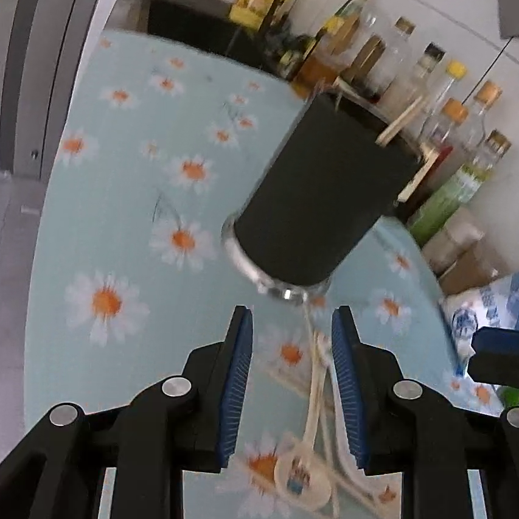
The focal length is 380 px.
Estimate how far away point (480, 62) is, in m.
0.53
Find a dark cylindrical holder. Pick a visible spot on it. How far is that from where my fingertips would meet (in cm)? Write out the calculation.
Where the fingertips would meet: at (294, 323), depth: about 13.1 cm
Dark cylindrical holder: at (328, 184), depth: about 26.9 cm
Ahead = object depth - fingertip depth = 26.9 - 13.1 = 13.8 cm
Right of the fingertips: about 2.4 cm
Down from the fingertips: about -6.4 cm
Straight-line distance = sqrt(ahead^2 + right^2 + down^2) = sqrt(13.8^2 + 2.4^2 + (-6.4)^2) = 15.4 cm
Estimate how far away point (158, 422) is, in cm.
6.4
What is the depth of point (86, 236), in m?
0.27
